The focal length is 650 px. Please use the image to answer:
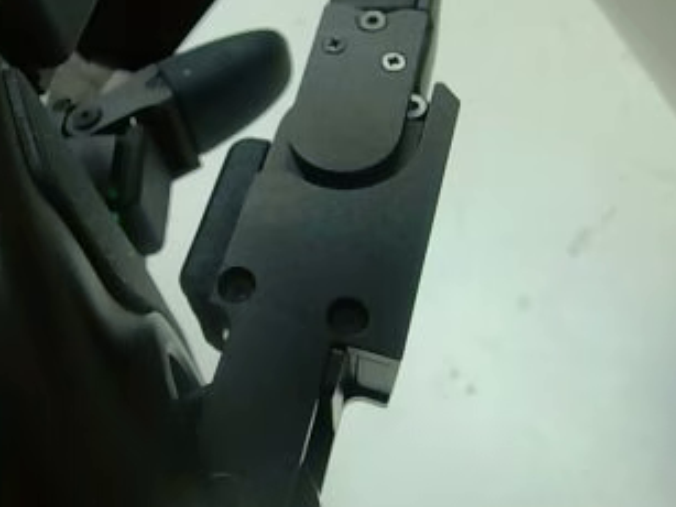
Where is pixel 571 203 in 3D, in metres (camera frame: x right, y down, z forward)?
(0.084, -0.019, 0.259)

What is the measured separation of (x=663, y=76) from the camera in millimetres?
156

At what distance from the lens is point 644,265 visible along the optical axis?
0.780 feet

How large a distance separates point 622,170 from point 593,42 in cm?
6.0

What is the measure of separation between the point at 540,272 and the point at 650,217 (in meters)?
0.039

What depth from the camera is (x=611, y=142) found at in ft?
0.849

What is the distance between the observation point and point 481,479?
24.1 centimetres

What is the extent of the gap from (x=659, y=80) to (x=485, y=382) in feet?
0.417

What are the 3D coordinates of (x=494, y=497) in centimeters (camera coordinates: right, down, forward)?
(5.0, 8.0, 23.7)

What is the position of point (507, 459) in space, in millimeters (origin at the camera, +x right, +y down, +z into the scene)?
(55, 68, 239)

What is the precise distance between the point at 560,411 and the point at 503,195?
0.280 feet

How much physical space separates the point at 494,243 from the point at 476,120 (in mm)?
61

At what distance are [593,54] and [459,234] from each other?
0.088m

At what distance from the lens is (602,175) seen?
25.6 centimetres

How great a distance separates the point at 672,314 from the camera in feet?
0.747

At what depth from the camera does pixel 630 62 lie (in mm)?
267

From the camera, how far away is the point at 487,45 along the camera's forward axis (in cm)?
30.9

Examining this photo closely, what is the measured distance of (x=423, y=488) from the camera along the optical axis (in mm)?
252
